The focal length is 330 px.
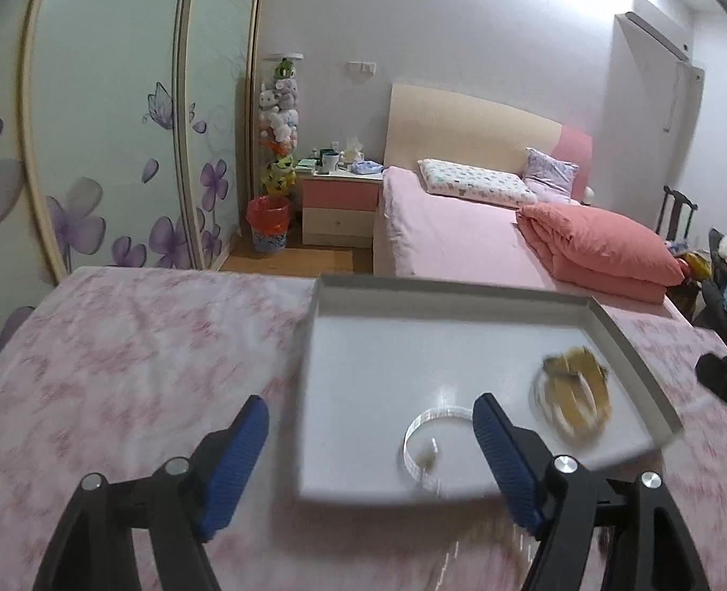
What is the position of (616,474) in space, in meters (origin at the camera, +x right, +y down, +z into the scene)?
(0.200, 0.138, 0.170)

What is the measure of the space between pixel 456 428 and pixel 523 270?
1040 millimetres

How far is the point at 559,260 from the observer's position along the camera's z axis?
1.057 m

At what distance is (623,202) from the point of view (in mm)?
1984

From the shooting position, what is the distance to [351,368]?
0.835 ft

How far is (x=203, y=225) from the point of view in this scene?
1456 mm

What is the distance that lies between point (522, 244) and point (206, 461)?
4.690 ft

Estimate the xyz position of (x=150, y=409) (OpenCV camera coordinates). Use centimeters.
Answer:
(-16.1, 8.2, 19.7)

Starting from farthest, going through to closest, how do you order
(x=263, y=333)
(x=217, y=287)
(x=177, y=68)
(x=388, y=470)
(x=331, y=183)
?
1. (x=331, y=183)
2. (x=177, y=68)
3. (x=217, y=287)
4. (x=263, y=333)
5. (x=388, y=470)

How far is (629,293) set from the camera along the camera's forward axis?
101.4 centimetres

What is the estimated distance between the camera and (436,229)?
127.7 centimetres

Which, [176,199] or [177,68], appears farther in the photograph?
[176,199]

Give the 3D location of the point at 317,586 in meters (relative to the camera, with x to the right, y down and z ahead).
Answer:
(-0.026, 0.151, 0.120)

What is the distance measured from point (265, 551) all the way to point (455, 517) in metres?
0.114

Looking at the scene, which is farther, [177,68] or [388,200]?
[388,200]

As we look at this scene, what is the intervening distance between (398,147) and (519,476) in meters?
2.053

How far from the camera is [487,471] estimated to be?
0.602 ft

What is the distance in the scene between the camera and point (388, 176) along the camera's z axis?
70.40 inches

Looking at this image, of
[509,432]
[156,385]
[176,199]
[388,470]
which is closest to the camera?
[509,432]

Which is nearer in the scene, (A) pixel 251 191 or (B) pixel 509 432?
(B) pixel 509 432

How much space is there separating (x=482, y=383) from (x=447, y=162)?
73.39 inches

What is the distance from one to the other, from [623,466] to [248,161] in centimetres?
220.8

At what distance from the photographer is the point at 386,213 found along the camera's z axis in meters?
1.482
